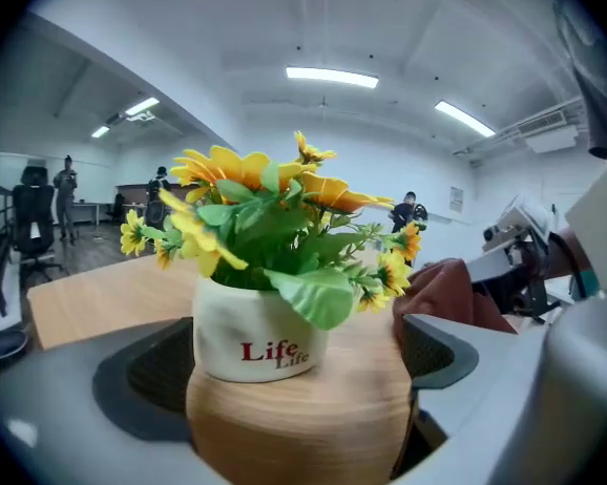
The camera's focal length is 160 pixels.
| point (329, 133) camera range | 2925 mm. |
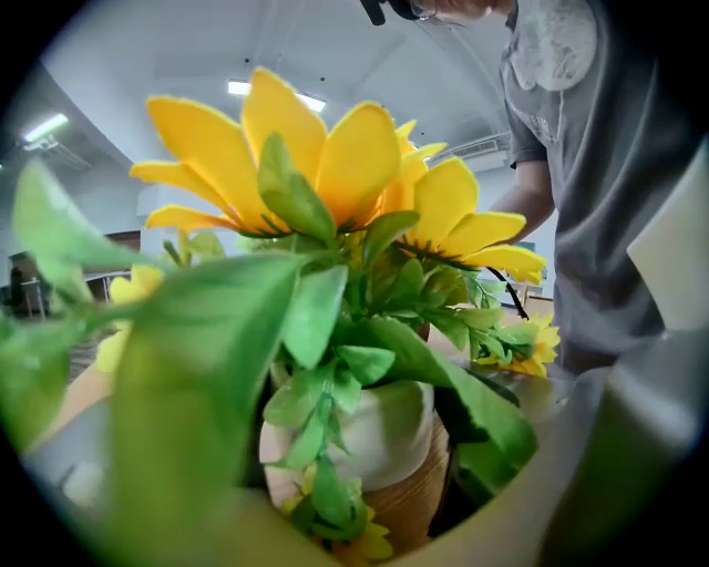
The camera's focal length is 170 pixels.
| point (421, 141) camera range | 2773 mm. |
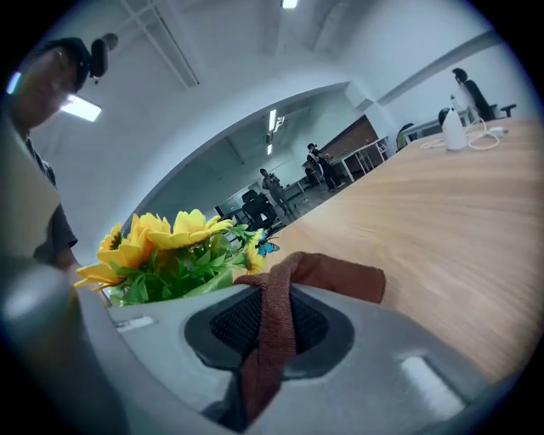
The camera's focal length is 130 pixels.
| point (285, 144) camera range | 4891 mm. |
